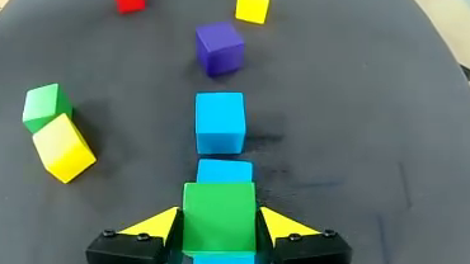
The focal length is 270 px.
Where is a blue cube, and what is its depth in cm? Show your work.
Pixel: (219, 111)
Endpoints: (196, 123), (245, 123)
Size in the image = 245 - 196 = 49 px
Actual size ≈ 3.0 cm
Distance from the camera = focal length × actual size / size in the image = 270 × 3.0 / 49 = 16.5 cm
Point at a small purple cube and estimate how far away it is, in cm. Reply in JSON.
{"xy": [219, 43], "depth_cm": 20.1}
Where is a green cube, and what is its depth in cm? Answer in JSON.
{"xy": [219, 211], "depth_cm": 10.8}
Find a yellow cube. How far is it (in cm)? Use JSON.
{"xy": [64, 151], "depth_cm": 14.3}
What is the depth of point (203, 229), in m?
0.103
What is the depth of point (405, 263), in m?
0.139
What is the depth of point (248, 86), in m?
0.216
